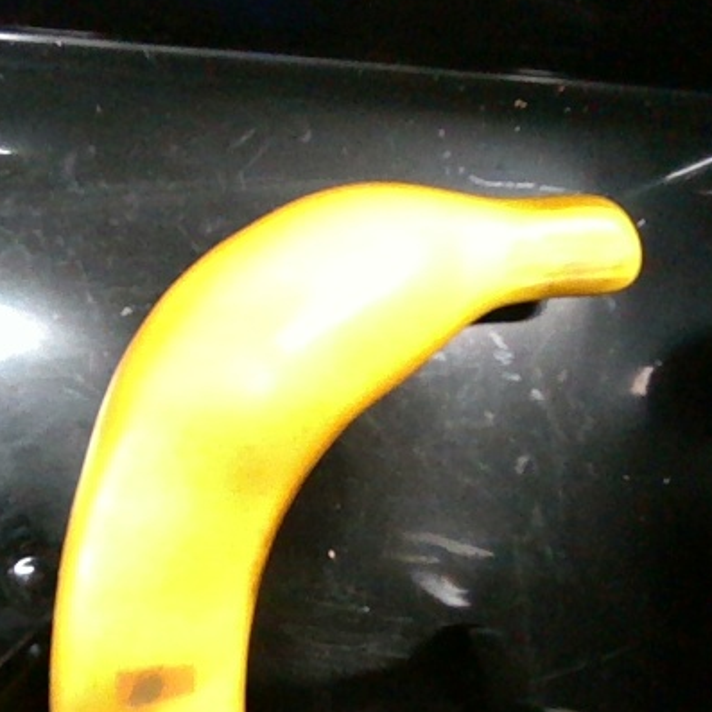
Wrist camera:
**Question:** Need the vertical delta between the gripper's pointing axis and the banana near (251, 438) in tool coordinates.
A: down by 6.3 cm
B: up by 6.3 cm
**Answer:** B: up by 6.3 cm

